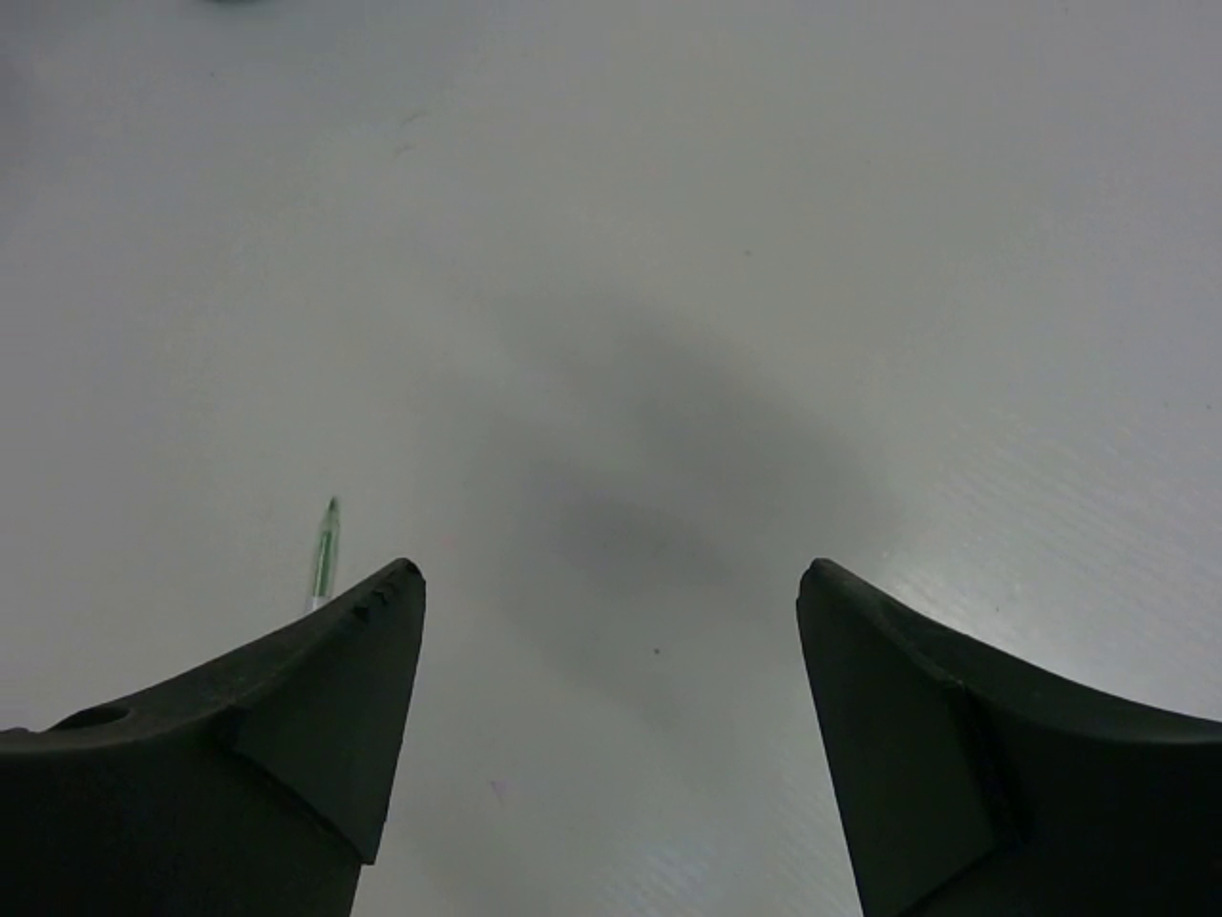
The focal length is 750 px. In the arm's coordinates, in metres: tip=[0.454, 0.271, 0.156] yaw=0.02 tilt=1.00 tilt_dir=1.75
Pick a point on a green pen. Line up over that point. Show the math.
Green pen: pixel (329, 535)
Where the gripper would land: (711, 574)
Gap right in the picture: about -0.180 m
Gap up in the picture: about 0.020 m
Picture right, in the arm's axes = (cos(yaw), sin(yaw)) = (cos(0.02), sin(0.02)) = (1.000, 0.020)
Picture up, in the arm's axes = (-sin(yaw), cos(yaw)) = (-0.020, 1.000)
Move = gap right * picture right + gap up * picture up = -0.180 * (1.000, 0.020) + 0.020 * (-0.020, 1.000) = (-0.180, 0.016) m
Target = tip + move = (0.454, 0.271) + (-0.180, 0.016) = (0.274, 0.287) m
Length of the move = sqrt((-0.180)^2 + 0.016^2) = 0.181 m
Lined up before moving (within 0.02 m)? 0.181 >= 0.02, so no
